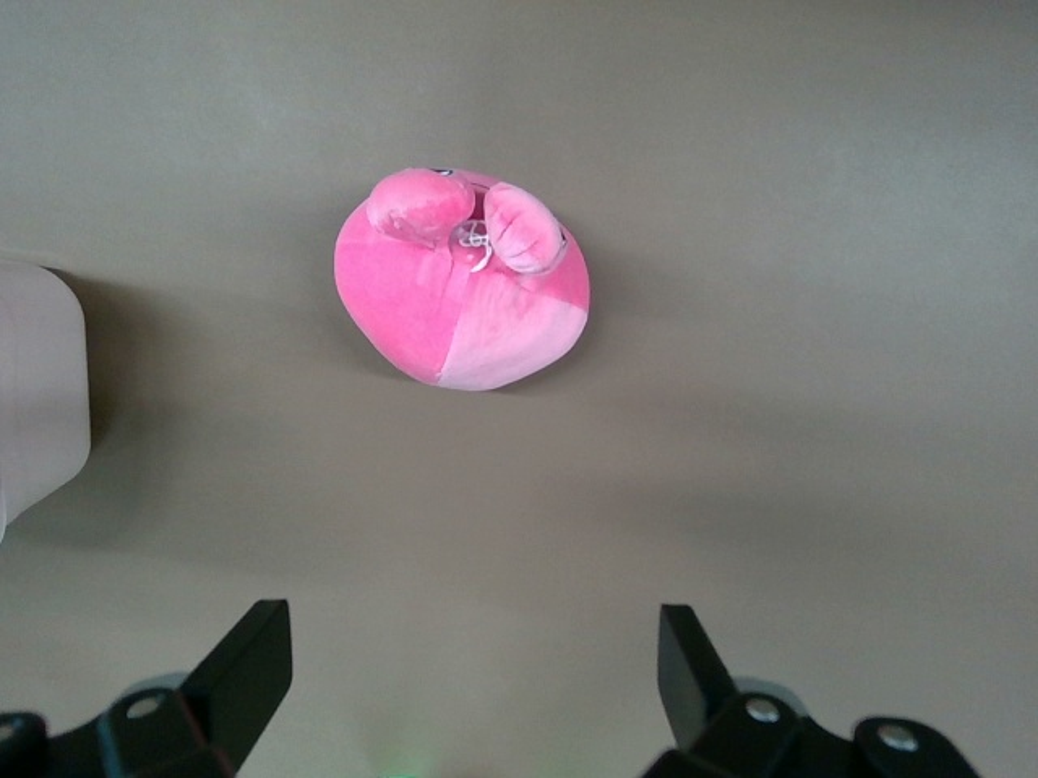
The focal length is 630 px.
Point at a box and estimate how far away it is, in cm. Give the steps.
Location: (33, 391)
Opposite edges: (45, 269), (45, 498)
Size in pixels = 498 - 269 = 229 px
Physical size: about 18.1 cm
Distance = focal length * physical size / size in pixels = 630 * 18.1 / 229 = 49.8 cm
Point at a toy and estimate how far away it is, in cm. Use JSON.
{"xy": [463, 300], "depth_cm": 37.4}
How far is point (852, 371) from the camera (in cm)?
53.9
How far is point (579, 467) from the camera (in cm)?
56.1
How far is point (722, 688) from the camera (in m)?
0.113
